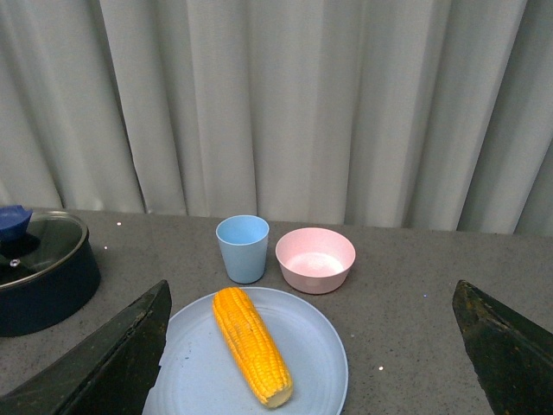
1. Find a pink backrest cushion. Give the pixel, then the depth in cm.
This image doesn't seem to have a pink backrest cushion in it.
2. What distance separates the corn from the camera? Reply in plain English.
The corn lies at roughly 37.2 centimeters from the camera.
